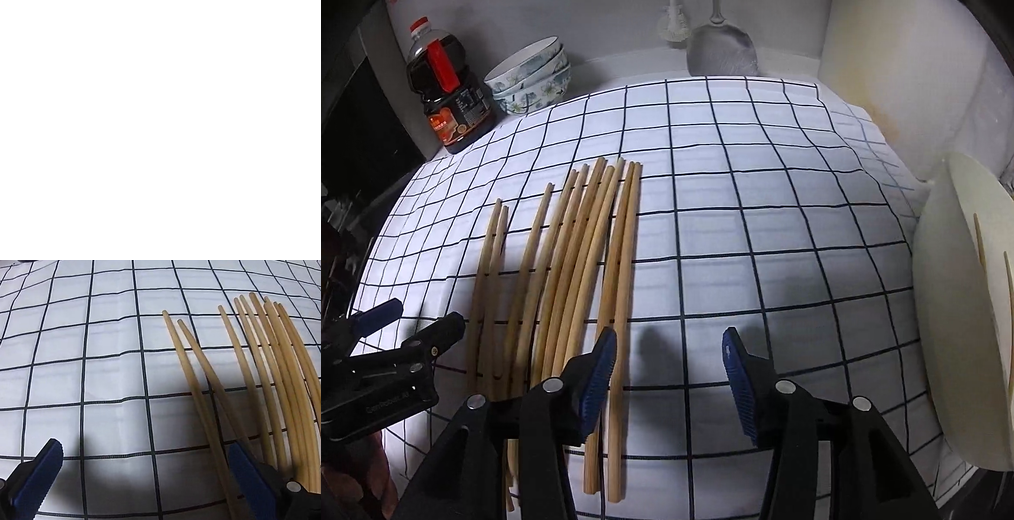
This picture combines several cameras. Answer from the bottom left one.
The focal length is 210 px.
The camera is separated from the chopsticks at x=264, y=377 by 0.16 metres.
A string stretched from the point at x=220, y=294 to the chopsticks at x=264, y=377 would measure 0.10 metres.
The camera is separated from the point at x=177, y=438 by 0.14 metres.
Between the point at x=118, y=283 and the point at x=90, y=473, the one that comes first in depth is the point at x=90, y=473.
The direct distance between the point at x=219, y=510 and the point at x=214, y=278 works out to 0.23 metres.
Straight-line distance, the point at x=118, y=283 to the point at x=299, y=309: 0.22 metres.
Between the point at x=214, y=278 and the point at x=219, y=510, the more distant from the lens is the point at x=214, y=278.
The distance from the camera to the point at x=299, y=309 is 0.21 metres.
